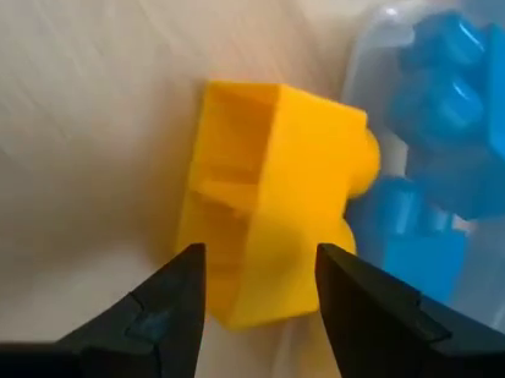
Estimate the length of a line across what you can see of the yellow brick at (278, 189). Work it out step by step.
True span ≈ 6.4 cm
Edge pixels: (250, 327), (299, 89)
Span in pixels = √((299 - 250)² + (327 - 89)²) = 243 px
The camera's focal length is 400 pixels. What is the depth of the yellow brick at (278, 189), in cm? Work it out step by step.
Depth = focal length × true span / span in pixels = 400 × 6.4 / 243 = 10.5 cm
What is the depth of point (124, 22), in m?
0.099
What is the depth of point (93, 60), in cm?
9.7
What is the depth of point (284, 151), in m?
0.103
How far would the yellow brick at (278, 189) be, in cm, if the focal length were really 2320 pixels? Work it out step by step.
Depth = focal length × true span / span in pixels = 2320 × 6.4 / 243 = 61.1 cm
